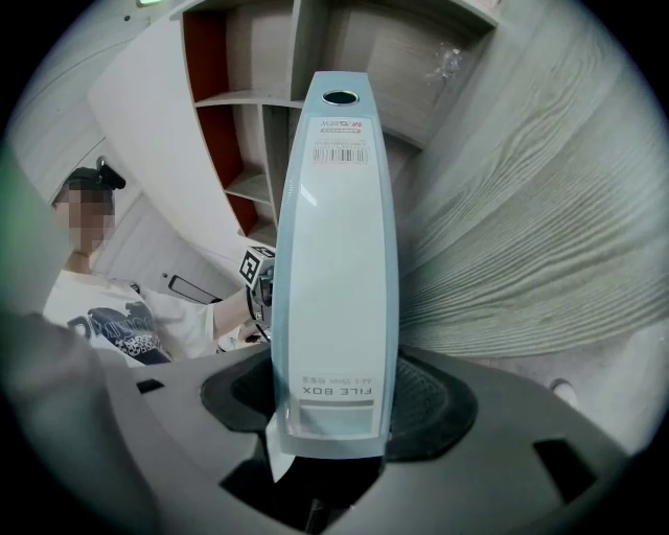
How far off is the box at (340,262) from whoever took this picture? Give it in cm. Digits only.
6.8

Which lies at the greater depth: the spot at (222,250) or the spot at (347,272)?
spot at (222,250)

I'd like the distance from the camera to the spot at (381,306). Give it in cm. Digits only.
6.5

